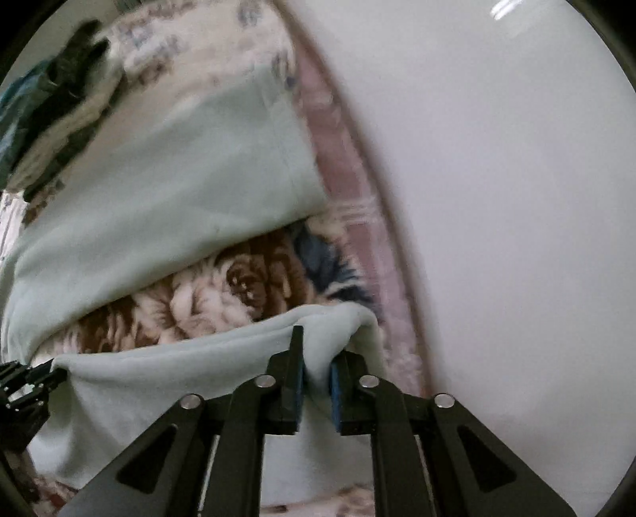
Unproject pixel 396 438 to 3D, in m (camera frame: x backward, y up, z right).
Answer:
(-0.051, -0.043, 0.021)

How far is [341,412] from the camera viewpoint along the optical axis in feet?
0.220

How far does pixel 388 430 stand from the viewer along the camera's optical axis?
0.176 feet

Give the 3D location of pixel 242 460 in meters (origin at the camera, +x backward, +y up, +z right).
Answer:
(-0.044, -0.045, -0.018)

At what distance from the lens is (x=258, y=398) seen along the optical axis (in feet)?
0.217

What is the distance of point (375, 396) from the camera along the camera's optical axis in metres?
0.067

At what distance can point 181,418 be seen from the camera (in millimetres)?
54

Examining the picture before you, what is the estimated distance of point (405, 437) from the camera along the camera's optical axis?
5.0 cm

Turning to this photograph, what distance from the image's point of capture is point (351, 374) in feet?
0.271

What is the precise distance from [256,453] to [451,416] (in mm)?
56

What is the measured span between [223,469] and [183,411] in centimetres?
2.5

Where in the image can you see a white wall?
(497, 199)

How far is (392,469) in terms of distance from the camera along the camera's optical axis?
0.137 ft

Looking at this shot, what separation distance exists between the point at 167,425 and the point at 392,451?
0.062 meters
